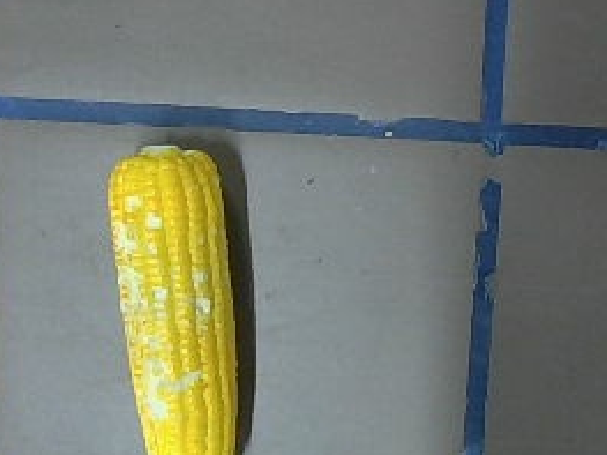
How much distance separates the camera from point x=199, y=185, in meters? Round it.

0.47 m

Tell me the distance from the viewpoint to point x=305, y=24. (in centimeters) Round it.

49 cm

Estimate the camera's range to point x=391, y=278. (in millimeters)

503 mm

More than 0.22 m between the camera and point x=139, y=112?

Yes

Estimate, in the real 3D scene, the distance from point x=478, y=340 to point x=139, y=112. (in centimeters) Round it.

19 cm

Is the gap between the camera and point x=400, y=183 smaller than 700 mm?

Yes

